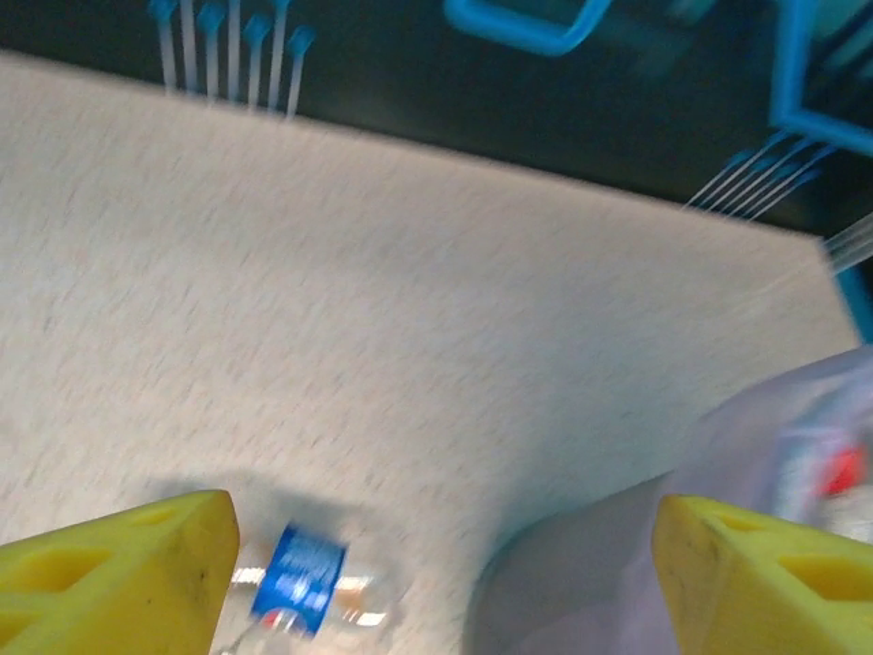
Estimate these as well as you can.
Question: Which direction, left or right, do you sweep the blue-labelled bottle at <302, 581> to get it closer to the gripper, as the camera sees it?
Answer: Right.

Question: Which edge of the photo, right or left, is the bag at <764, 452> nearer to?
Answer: Right.

